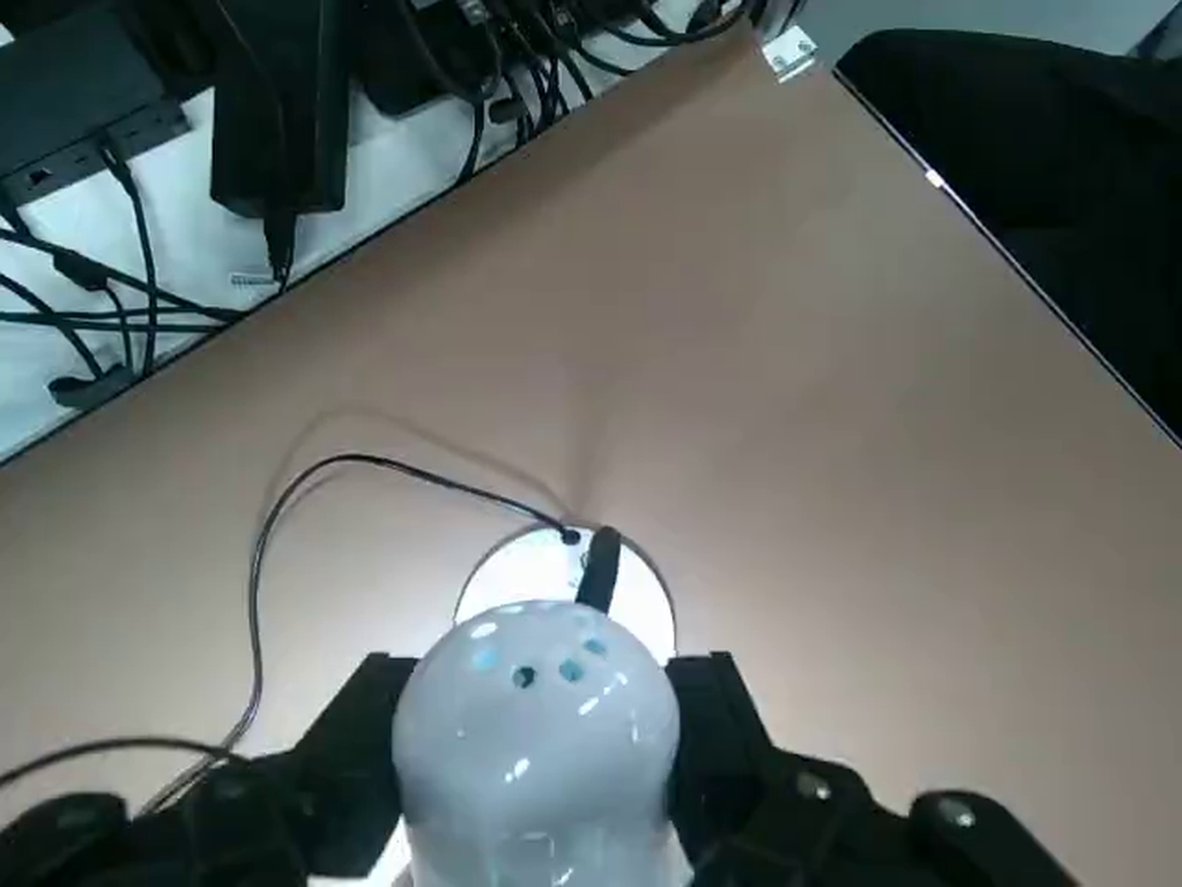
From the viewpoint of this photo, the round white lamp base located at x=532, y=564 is 47.0 cm away.
